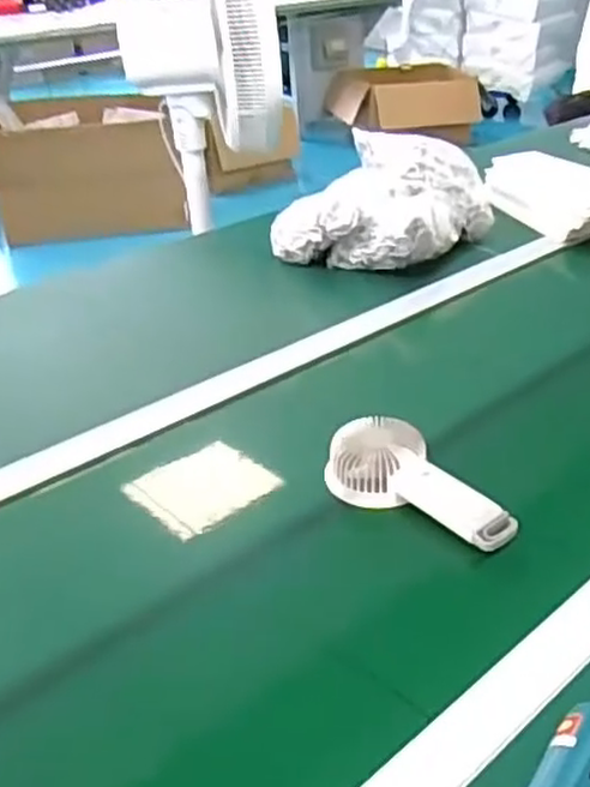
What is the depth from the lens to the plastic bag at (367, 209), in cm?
115.4
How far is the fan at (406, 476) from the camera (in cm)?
68.4
